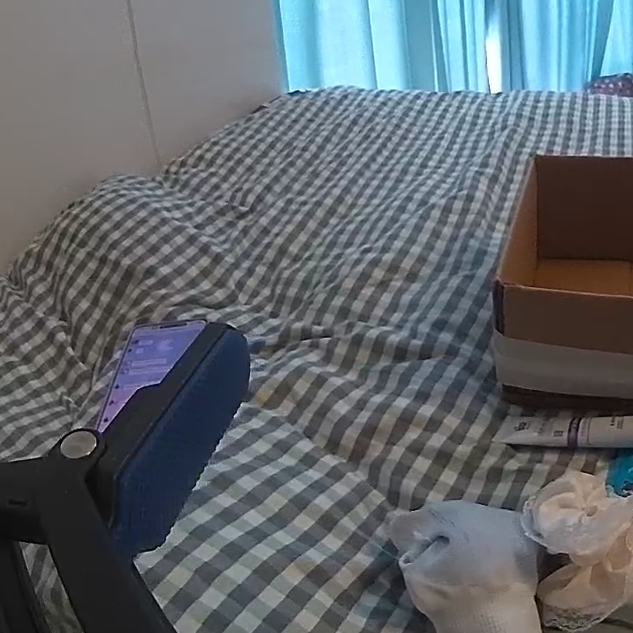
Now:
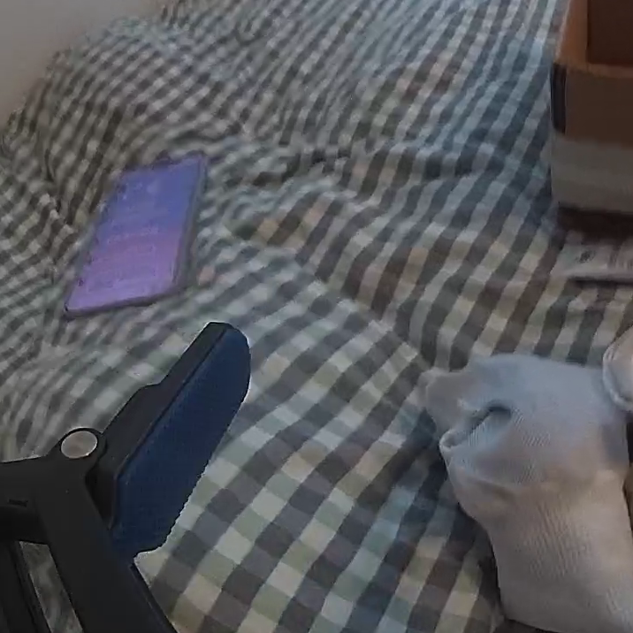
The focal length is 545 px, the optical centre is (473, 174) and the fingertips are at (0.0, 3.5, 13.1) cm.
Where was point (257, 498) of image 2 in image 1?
[264, 592]
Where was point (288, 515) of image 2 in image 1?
[286, 605]
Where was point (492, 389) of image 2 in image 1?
[438, 524]
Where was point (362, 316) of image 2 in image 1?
[341, 469]
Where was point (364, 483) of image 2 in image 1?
[341, 588]
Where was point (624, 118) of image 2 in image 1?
[550, 325]
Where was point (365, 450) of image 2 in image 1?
[342, 565]
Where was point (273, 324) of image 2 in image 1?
[271, 471]
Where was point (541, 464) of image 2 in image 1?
[470, 575]
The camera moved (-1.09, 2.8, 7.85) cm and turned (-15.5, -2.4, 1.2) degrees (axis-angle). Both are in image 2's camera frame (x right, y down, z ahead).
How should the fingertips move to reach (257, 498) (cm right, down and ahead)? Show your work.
Same point in image 1: (264, 592)
Lens distortion: too large to triangulate
Depth ≈ 14.2 cm
Right of the camera ≈ -6.9 cm
Down from the camera ≈ 10.4 cm
Offset = (right, down, depth) − fingertips = (-6.9, 10.4, 14.2) − (0.0, 3.5, 13.1) = (-6.9, 6.9, 1.1) cm
Between the fingers? no
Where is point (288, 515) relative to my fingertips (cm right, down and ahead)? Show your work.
Same point in image 1: (286, 605)
Lens distortion: too large to triangulate
Depth ≈ 14.2 cm
Right of the camera ≈ -5.9 cm
Down from the camera ≈ 10.9 cm
Offset = (right, down, depth) − fingertips = (-5.9, 10.9, 14.2) − (0.0, 3.5, 13.1) = (-5.9, 7.4, 1.1) cm
Between the fingers? no
